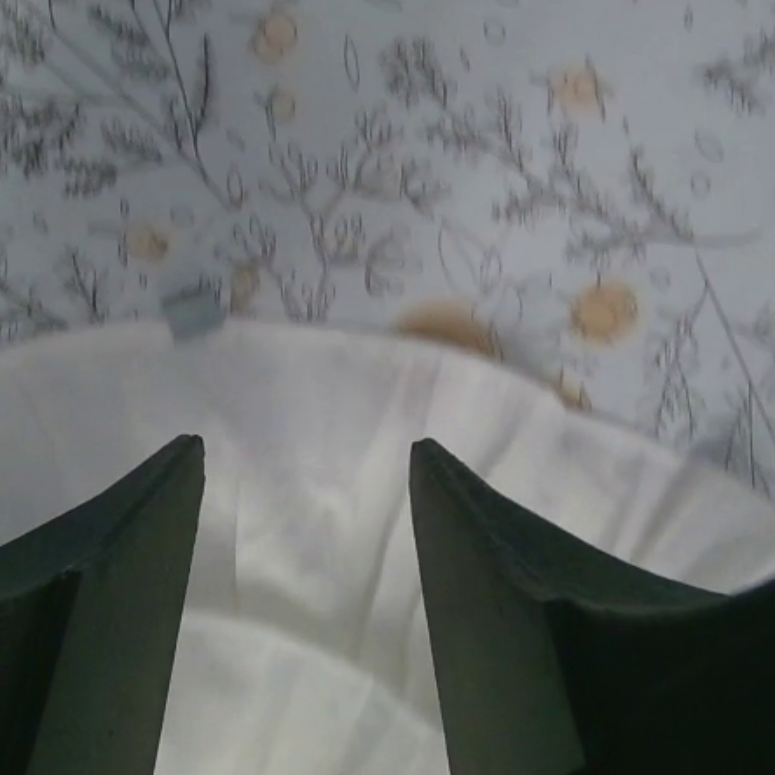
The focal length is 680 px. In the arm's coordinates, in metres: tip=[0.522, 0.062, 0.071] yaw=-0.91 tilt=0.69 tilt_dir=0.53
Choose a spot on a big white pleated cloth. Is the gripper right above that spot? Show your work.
Big white pleated cloth: pixel (302, 674)
Where the gripper would land: (286, 392)
Error right in the image: about 0.002 m
Error up in the image: about -0.079 m
Image right, in the arm's axes = (cos(yaw), sin(yaw)) = (cos(-0.91), sin(-0.91)) = (0.614, -0.790)
Image up, in the arm's axes = (-sin(yaw), cos(yaw)) = (0.790, 0.614)
Move = error right * image right + error up * image up = 0.002 * (0.614, -0.790) + (-0.079) * (0.790, 0.614) = (-0.061, -0.050) m
Target = tip + move = (0.522, 0.062) + (-0.061, -0.050) = (0.461, 0.012) m
Distance to move = sqrt((-0.061)^2 + (-0.050)^2) = 0.079 m
Lined up (within 0.02 m)? 0.079 >= 0.02, so no
